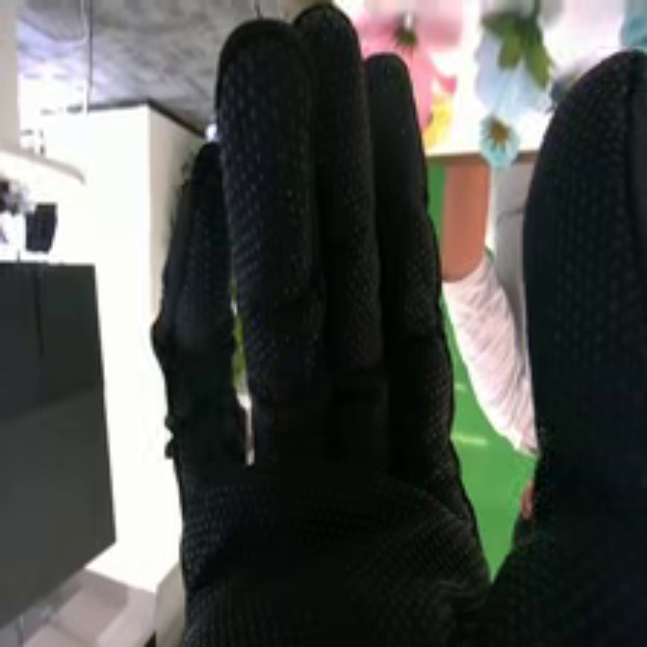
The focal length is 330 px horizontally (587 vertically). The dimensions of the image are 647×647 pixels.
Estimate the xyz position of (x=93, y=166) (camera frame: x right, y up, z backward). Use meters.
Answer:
(-1.774, 0.664, -2.466)

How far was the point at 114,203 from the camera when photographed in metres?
2.457

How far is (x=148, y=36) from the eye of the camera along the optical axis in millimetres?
1819

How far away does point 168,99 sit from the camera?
2358mm

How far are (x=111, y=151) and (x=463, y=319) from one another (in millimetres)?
2710

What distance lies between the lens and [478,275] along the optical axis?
64.8 centimetres

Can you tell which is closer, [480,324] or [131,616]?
[480,324]

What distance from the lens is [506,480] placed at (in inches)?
44.00

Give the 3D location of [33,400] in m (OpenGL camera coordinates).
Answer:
(-0.460, -0.070, -0.508)

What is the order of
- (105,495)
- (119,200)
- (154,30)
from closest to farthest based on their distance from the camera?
(105,495)
(154,30)
(119,200)

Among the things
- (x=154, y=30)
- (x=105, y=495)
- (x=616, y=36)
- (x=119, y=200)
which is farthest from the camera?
(x=119, y=200)

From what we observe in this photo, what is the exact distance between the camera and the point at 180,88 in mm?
2239

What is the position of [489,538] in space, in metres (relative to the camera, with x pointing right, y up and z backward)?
(0.575, -0.433, -1.144)

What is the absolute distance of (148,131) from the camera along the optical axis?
242.2cm

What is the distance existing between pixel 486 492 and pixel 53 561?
1187 millimetres

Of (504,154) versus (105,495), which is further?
(105,495)

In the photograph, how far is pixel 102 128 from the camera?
8.076 ft

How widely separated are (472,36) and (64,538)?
2.253 ft

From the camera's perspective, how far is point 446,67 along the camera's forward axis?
24.1cm

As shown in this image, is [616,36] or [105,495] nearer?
[616,36]

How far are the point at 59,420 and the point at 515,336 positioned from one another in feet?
2.900

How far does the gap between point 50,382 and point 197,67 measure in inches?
71.80

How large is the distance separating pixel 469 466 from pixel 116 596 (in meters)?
2.453
